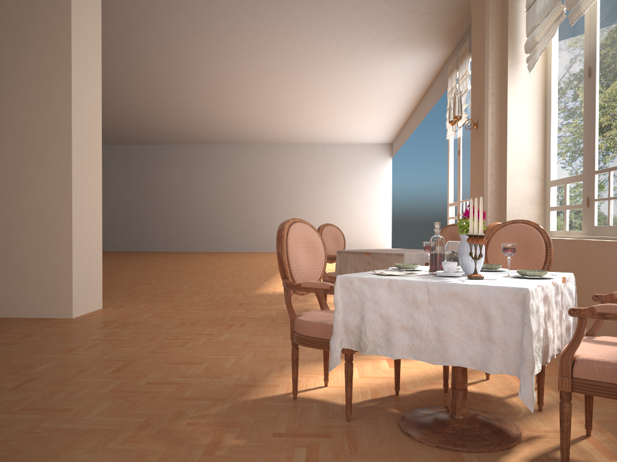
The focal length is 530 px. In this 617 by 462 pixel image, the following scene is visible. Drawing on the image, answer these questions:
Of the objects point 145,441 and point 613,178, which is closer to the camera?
point 145,441

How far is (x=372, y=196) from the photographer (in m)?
19.6

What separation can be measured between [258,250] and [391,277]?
1779 cm

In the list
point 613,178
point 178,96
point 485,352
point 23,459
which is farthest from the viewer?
point 178,96

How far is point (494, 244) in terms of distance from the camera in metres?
3.10

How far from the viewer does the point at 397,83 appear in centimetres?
1150

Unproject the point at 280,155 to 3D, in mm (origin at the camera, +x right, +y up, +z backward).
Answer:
(-1033, 3027, -19695)

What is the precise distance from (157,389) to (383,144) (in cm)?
1750

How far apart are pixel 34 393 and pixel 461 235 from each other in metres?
2.32

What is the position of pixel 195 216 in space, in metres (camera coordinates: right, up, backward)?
(-4.21, 0.79, -19.90)

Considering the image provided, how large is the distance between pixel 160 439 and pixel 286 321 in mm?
2841

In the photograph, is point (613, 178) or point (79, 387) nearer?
point (79, 387)

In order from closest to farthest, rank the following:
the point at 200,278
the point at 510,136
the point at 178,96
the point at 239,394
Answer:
1. the point at 239,394
2. the point at 510,136
3. the point at 200,278
4. the point at 178,96

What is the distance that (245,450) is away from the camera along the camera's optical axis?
2102mm

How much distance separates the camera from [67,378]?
309cm

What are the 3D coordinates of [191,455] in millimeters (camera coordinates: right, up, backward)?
(-448, -839, -2052)

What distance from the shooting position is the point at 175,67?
33.9ft

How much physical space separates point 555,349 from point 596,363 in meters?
0.27

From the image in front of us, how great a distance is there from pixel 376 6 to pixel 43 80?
4574 mm

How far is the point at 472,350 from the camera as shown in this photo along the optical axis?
1.90m

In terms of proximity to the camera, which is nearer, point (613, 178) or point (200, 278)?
point (613, 178)

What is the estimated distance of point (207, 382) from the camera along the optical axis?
3.03 metres

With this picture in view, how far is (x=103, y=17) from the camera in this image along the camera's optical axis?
7.93 meters
